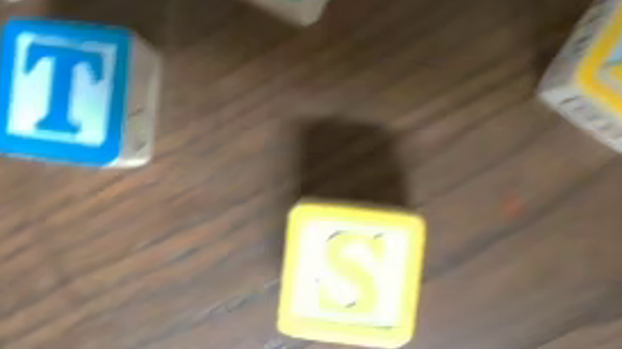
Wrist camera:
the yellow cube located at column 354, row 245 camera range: 16 cm
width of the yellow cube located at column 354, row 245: 3 cm
